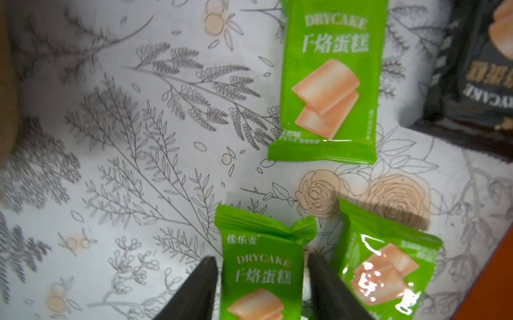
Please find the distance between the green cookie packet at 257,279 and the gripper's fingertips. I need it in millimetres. Estimated at 10 millimeters.
